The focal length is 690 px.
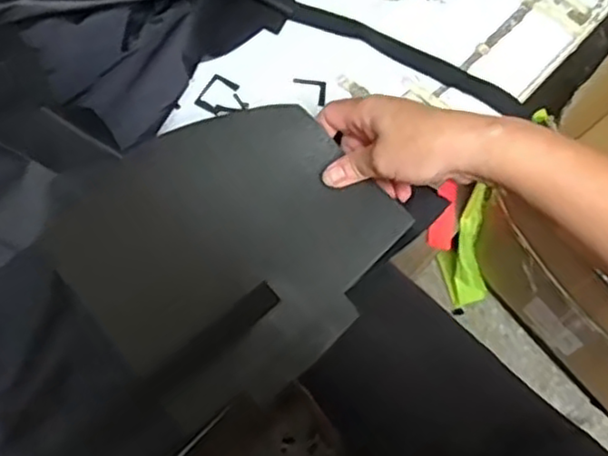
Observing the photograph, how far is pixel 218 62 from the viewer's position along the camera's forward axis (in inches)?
23.32

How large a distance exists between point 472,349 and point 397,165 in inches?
9.34

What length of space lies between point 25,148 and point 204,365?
0.686 feet

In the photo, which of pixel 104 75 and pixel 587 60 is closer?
pixel 104 75

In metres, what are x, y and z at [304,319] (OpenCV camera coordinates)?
(0.000, 0.061, 0.467)

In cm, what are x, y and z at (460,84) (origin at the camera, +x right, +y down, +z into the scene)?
(13.1, -12.0, 57.5)

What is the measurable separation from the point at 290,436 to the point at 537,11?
0.821m

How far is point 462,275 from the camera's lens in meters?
1.238

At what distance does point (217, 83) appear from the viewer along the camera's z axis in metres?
0.583

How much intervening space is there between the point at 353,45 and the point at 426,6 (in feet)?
0.264

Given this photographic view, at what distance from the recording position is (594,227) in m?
0.415

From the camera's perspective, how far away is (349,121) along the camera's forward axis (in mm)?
495

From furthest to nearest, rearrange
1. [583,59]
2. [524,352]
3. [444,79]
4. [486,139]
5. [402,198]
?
[524,352] > [583,59] > [444,79] > [402,198] > [486,139]

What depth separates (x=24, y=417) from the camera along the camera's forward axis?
49.7cm

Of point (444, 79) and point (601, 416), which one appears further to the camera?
point (601, 416)

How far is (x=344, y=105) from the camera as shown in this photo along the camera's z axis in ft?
1.630

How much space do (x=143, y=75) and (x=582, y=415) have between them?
1003mm

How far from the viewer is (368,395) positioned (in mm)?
610

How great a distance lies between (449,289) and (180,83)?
2.708 ft

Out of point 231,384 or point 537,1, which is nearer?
point 231,384

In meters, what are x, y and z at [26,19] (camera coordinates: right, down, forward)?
(-0.200, -0.151, 0.502)

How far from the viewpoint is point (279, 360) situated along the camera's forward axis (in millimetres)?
464

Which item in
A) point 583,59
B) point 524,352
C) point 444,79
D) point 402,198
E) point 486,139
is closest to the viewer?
point 486,139
